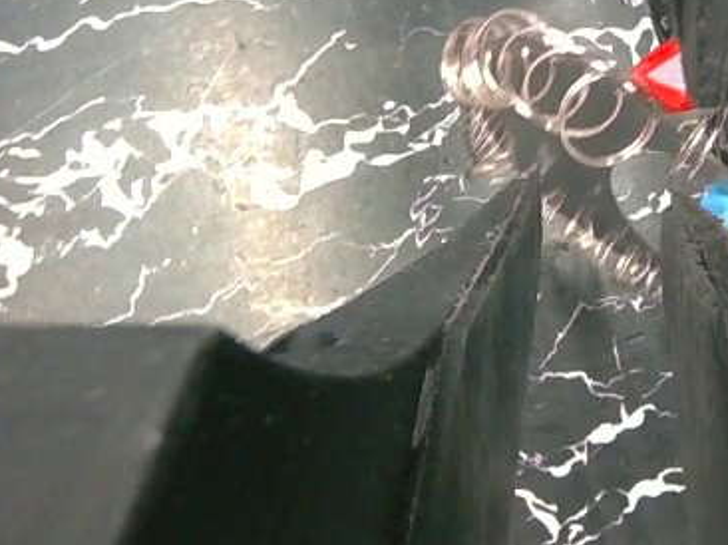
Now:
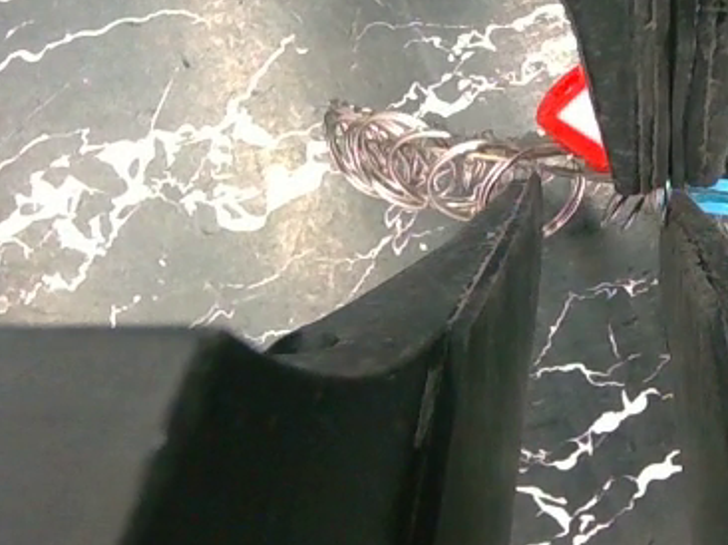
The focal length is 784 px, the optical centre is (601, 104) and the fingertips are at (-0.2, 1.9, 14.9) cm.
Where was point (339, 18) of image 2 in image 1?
[388, 20]
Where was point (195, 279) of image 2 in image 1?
[225, 249]
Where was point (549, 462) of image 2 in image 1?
[545, 467]
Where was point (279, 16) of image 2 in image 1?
[333, 12]
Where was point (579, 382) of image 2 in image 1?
[580, 391]
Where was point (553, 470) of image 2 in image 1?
[548, 476]
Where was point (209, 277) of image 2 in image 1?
[238, 249]
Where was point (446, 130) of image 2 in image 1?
[476, 134]
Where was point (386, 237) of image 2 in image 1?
[410, 229]
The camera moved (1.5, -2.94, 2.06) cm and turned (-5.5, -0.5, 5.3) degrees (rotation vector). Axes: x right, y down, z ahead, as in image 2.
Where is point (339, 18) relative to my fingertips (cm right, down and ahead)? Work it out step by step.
Match in image 1: (388, 20)
Lens distortion: small
Without the rotation = (388, 20) rotated by (5.5, 0.5, -5.3) degrees = (382, -37)
Shift in y = -37 - 18 = -55 px
Pixels from centre = -37 - 104 = -141 px
Depth = (focal length * move down - pixels from centre * move ahead) / shift = (784 * (-2.94) - (-141) * 2.06) / (-55) = (-2304.96 - (-290.46)) / (-55) = -2014.5 / (-55) = 36.6 cm
Right of the camera = (x - centre x) * depth / focal length = (339 - 601) * 36.6 / 784 = -12.2 cm
Down from the camera = (y - centre y) * depth / focal length = (18 - 104) * 36.6 / 784 = -4.0 cm
Offset = (right, down, depth) - fingertips = (-12.2, -4.0, 36.6) - (-0.2, 1.9, 14.9) = (-12.0, -5.9, 21.7) cm
Is that point where the fingertips would close? no
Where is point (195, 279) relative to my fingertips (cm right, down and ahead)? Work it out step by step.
Match in image 1: (225, 249)
Lens distortion: small
Without the rotation = (225, 249) rotated by (5.5, 0.5, -5.3) degrees = (250, 205)
Shift in y = 205 - 279 = -74 px
Pixels from centre = 205 - 104 = 101 px
Depth = (focal length * move down - pixels from centre * move ahead) / shift = (784 * (-2.94) - 101 * 2.06) / (-74) = (-2304.96 - 208.06) / (-74) = -2513.02 / (-74) = 34.0 cm
Right of the camera ~ -17.9 cm
Down from the camera ~ 7.6 cm
Offset = (right, down, depth) - fingertips = (-17.9, 7.6, 34.0) - (-0.2, 1.9, 14.9) = (-17.7, 5.7, 19.1) cm
Is that point where the fingertips would close? no
